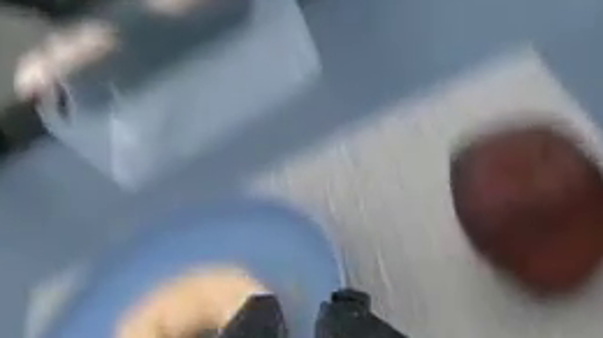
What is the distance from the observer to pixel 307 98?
0.523m

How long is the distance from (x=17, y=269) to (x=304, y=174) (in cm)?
23.7

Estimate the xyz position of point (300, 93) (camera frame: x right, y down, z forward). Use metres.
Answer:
(-0.003, -0.053, 0.531)

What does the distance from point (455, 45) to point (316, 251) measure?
185 mm

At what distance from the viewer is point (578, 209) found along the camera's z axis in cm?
28.3

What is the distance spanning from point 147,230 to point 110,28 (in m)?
0.240

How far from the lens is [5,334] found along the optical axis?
487mm

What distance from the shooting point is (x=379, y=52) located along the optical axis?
524 millimetres

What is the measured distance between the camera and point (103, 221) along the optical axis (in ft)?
1.744

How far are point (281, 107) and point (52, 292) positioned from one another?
20.5 centimetres

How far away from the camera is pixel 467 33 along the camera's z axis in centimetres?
49.1

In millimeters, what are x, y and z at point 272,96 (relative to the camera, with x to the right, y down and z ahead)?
(-23, -52, 537)

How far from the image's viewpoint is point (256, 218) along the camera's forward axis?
16.23 inches

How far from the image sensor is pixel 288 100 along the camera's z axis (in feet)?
1.745

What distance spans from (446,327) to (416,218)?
0.239ft

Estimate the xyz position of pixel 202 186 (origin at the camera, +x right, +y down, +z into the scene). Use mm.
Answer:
(-68, 12, 505)

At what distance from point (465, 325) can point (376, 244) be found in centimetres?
7.4

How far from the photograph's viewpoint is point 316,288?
37.5 centimetres
